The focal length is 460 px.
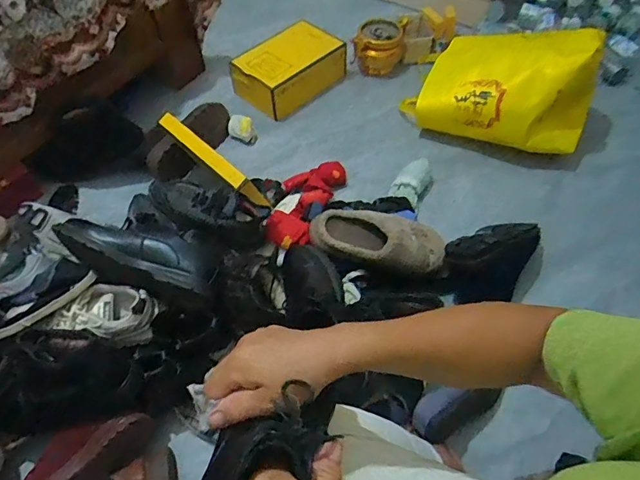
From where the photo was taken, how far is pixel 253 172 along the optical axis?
3.929ft

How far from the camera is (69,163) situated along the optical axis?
3.651 ft

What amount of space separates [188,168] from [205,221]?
29.9 centimetres

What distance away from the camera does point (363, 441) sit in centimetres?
45.6

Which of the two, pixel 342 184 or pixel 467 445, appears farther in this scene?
pixel 342 184

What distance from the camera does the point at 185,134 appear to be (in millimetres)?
962

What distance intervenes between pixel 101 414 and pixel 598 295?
37.97 inches

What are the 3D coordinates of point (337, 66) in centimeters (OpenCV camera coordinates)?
(4.8, -48.4, 128.9)

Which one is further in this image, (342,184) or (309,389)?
(342,184)

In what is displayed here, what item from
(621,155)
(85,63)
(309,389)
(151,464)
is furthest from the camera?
(621,155)

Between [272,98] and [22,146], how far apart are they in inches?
23.37

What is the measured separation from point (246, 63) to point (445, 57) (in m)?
0.501

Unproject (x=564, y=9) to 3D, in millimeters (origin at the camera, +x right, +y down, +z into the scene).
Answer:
(735, -694, 1389)

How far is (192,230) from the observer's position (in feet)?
2.890

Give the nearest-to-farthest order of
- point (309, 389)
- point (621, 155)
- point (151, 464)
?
1. point (309, 389)
2. point (151, 464)
3. point (621, 155)

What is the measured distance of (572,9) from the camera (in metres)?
1.392

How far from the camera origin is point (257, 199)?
0.901 m

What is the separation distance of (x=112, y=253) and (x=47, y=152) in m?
0.520

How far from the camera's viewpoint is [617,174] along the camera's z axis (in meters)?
1.105

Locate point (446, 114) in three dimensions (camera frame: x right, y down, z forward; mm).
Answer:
(303, -302, 1107)

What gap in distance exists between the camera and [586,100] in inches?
40.72

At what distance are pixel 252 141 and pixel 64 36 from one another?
458 millimetres

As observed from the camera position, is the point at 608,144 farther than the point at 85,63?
Yes
